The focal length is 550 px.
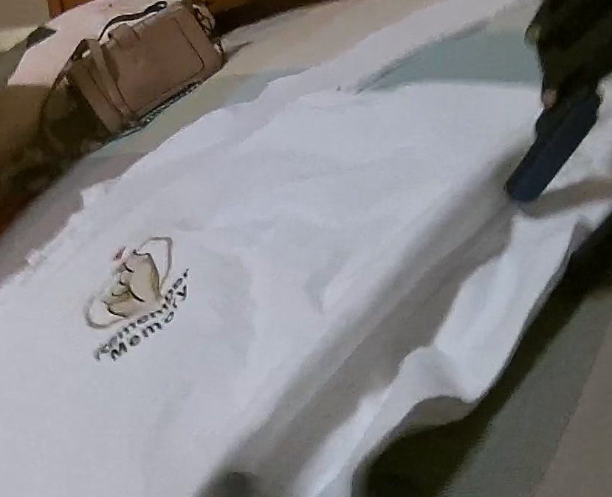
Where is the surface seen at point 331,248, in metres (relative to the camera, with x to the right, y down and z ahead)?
(0.012, 0.000, 0.272)

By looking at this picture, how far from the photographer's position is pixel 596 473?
0.424ft

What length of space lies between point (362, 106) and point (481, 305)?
23.0 cm

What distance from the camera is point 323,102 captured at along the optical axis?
1.409 ft

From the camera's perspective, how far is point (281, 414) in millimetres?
190

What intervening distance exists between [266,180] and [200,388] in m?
0.173

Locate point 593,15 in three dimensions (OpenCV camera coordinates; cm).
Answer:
(10.1, -8.9, 16.7)

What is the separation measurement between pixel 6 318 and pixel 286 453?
0.335 meters

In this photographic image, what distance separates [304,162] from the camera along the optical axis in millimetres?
363

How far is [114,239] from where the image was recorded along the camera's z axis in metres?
0.417

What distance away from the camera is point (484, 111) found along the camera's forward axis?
0.318 meters

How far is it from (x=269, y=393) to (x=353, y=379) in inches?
1.35

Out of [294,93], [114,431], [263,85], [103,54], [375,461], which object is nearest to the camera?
[375,461]

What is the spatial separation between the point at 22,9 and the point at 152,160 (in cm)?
221.9

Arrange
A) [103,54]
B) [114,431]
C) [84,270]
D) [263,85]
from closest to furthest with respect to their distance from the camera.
[114,431] → [84,270] → [263,85] → [103,54]

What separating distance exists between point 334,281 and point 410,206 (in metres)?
0.058

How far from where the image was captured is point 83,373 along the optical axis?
28.7cm

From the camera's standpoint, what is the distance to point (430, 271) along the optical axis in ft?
0.707

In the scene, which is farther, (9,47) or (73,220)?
(9,47)

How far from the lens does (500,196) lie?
23.9cm

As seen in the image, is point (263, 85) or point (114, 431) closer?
point (114, 431)

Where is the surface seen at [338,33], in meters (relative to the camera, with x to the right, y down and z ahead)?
(0.040, -0.276, 0.664)

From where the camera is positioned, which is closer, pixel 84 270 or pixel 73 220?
pixel 84 270
